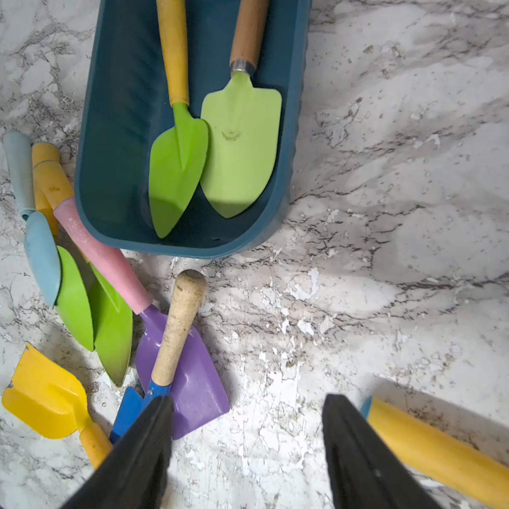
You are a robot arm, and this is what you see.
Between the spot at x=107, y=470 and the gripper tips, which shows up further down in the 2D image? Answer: The spot at x=107, y=470
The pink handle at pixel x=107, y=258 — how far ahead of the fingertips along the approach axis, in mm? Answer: 131
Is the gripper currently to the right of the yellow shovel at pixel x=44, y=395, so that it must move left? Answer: Yes
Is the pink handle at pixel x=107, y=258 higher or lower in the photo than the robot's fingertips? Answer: Higher
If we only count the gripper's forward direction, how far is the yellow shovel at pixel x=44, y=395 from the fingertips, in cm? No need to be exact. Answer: 13
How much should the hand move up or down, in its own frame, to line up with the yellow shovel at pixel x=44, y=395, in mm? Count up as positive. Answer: -157
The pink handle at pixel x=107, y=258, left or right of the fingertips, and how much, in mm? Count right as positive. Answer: -104
